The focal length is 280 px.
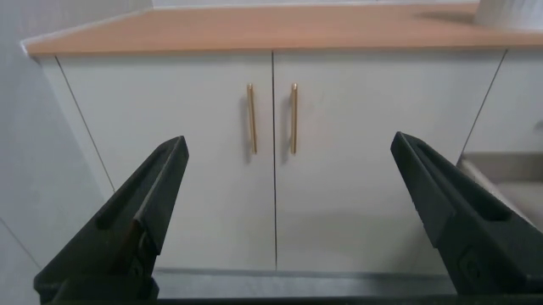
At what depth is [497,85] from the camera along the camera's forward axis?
0.501 metres

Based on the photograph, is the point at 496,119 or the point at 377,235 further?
the point at 377,235

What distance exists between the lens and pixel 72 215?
23.83 inches

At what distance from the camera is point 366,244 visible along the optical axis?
788 millimetres

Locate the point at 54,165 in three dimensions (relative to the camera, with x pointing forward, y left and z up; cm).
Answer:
(55.4, 44.5, -2.0)

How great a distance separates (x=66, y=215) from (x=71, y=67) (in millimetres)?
317

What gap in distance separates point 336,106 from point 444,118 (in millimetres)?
219

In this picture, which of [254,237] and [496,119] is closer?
[496,119]

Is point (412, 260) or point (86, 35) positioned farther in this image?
point (412, 260)

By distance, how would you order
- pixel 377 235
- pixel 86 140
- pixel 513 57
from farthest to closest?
1. pixel 377 235
2. pixel 86 140
3. pixel 513 57

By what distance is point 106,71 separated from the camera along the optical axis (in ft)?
1.671

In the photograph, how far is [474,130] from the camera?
1.826 feet

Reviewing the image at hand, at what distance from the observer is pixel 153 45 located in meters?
0.473

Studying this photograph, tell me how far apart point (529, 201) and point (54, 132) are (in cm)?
111.0

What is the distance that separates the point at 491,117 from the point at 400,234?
37.3 cm

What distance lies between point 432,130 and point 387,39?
223 mm

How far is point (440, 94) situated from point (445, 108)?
0.111 ft

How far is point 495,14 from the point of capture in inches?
19.00

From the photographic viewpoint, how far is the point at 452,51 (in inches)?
18.34

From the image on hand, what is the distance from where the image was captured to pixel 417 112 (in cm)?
53.5

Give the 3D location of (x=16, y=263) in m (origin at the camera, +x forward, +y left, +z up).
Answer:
(0.483, 0.458, -0.194)

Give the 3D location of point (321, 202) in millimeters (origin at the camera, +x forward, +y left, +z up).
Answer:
(692, -125, -119)

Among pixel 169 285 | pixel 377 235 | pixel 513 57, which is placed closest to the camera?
pixel 513 57
